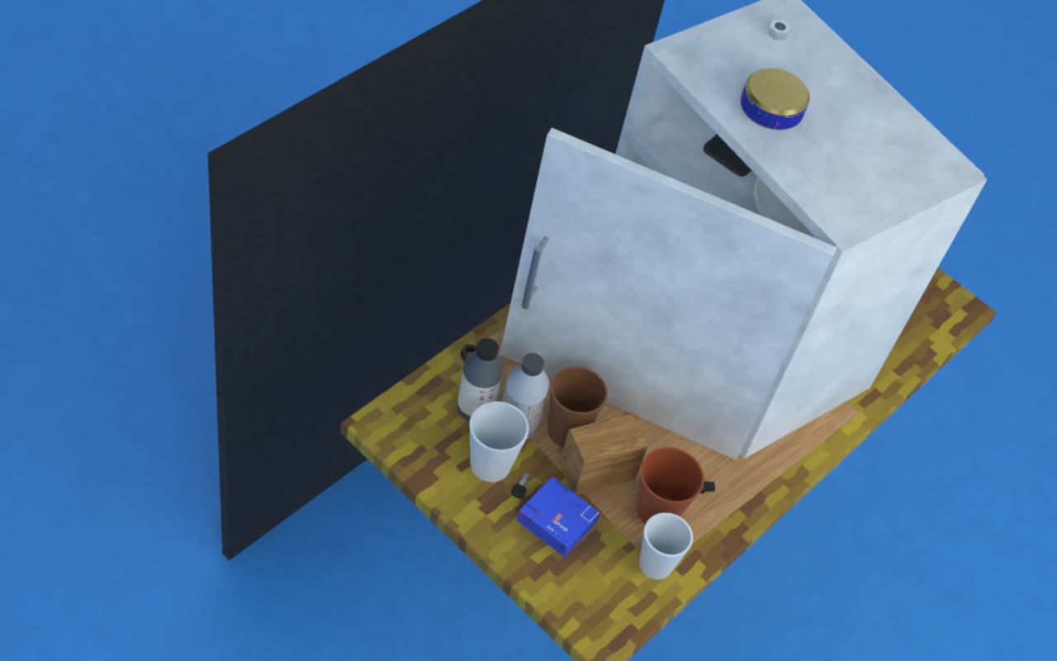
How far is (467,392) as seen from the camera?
2.133m

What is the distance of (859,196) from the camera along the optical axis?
1901 millimetres

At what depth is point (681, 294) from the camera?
6.556ft

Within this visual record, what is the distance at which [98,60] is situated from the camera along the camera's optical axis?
3557 mm

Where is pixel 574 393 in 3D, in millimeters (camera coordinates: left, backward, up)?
(-66, -2174, -91)

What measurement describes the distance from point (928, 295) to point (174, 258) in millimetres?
1611

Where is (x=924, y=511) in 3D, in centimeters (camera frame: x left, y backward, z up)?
(-81.6, -312.4, -37.3)

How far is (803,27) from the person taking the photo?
2081 mm

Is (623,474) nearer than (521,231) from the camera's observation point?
Yes

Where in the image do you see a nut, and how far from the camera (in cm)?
[779, 30], 204.9 cm

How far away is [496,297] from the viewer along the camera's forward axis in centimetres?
295.8

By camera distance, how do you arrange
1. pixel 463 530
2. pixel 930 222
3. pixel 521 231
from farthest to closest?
pixel 521 231 → pixel 463 530 → pixel 930 222

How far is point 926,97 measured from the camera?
3895 millimetres

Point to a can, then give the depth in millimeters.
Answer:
[774, 98], 1935 millimeters

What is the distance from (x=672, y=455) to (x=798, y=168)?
443mm

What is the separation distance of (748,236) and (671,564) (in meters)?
0.464

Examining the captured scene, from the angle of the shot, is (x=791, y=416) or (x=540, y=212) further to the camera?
(x=791, y=416)

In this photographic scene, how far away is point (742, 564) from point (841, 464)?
1.130ft

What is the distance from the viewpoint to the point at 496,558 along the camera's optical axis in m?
2.057
